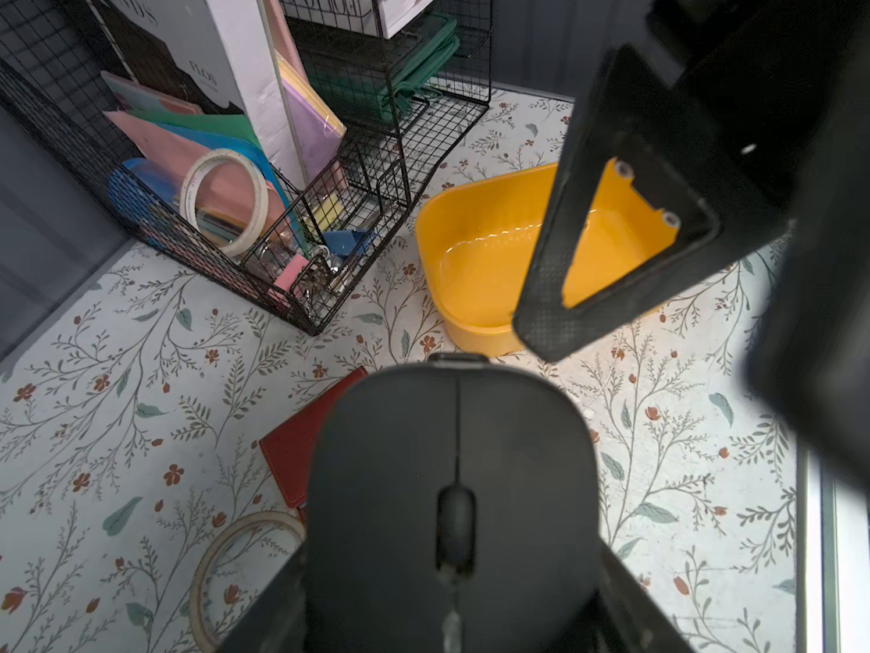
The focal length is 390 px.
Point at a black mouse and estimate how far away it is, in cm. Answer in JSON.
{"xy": [455, 550], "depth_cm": 7.0}
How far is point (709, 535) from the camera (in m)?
0.285
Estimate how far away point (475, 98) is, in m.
0.570
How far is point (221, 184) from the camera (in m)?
0.379
